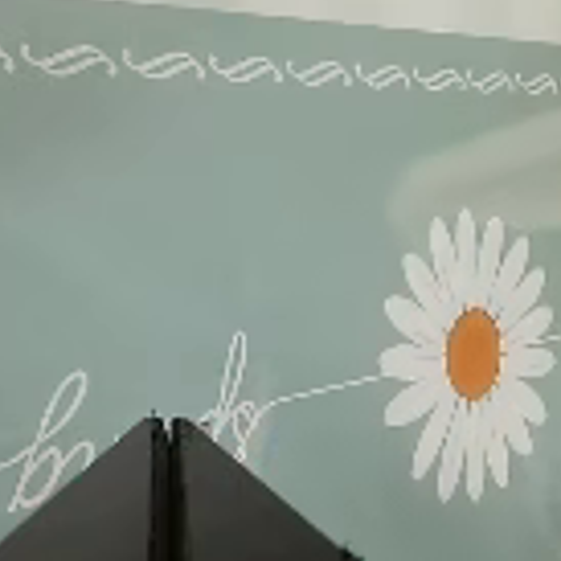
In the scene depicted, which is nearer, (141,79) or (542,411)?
(141,79)

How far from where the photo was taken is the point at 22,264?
0.891 ft

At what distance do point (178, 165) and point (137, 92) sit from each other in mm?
27

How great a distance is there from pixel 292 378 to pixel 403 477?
7.3cm

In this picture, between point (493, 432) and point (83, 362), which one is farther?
point (493, 432)

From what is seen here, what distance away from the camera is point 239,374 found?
1.077 ft

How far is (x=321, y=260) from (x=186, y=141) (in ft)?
0.236

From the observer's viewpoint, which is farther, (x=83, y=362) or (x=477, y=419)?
(x=477, y=419)

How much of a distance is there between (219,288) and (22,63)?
0.096 m

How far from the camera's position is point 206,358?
318 mm

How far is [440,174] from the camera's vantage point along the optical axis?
402 mm

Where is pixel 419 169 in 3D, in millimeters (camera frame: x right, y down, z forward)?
(54, -43, 393)

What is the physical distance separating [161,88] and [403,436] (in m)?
0.168

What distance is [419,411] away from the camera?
39.4 cm

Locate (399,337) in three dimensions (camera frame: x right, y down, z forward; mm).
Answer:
(45, 22, 385)

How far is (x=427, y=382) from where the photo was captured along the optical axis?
39.8 centimetres

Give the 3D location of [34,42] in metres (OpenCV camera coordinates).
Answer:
(-0.069, -0.067, 0.274)

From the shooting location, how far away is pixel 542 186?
0.453 m

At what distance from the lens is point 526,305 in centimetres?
44.5

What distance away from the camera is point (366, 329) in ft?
1.220

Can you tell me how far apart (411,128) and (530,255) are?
0.095 m
